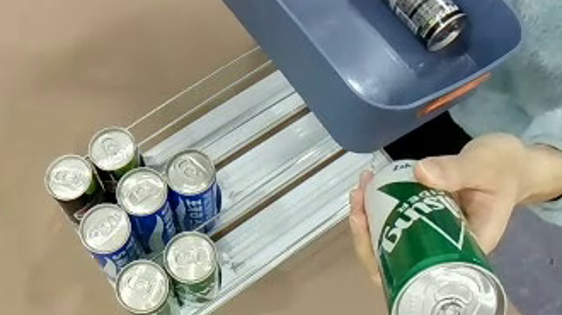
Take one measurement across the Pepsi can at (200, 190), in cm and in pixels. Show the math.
Real span ≈ 5.0 cm
Edges: (170, 197), (218, 186)
Apparent span = √((218 − 170)² + (197 − 186)²) = 49 px
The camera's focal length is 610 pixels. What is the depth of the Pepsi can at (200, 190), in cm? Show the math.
Distance from the camera = focal length × real span / apparent span = 610 × 5.0 / 49 = 62.2 cm
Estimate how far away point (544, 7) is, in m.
0.573
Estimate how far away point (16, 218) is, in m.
0.739
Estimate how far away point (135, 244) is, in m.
0.619
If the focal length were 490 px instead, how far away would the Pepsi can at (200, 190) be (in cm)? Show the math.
Distance from the camera = focal length × real span / apparent span = 490 × 5.0 / 49 = 50.0 cm
